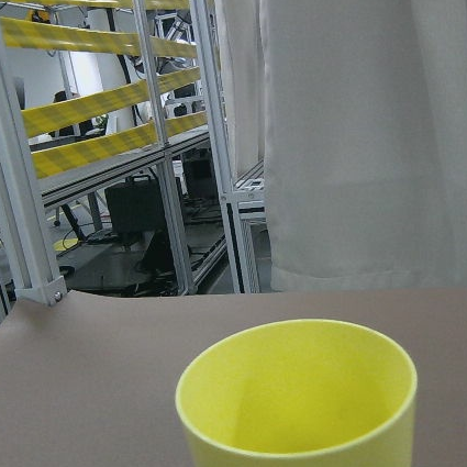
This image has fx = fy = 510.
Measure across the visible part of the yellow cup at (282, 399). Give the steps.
Physical size ~ 7.2 cm
Edges: (176, 399), (414, 399)
Size in pixels = 414 - 176 = 238 px
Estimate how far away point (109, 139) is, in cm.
187.7
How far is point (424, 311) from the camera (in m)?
0.379
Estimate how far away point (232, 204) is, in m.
1.057
